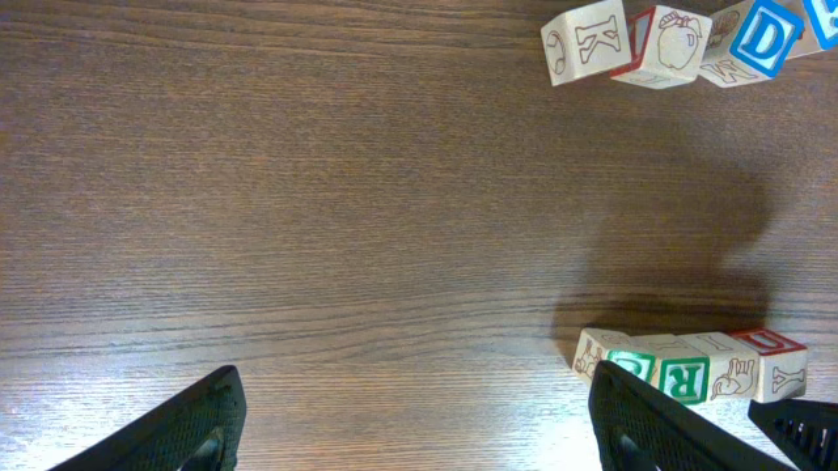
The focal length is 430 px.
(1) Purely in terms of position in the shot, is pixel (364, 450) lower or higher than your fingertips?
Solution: lower
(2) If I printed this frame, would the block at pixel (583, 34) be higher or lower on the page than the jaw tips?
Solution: higher
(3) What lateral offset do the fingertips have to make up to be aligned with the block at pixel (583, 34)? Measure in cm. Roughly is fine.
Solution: 8 cm to the right
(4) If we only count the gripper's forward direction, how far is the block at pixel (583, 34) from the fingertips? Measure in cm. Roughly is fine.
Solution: approx. 15 cm
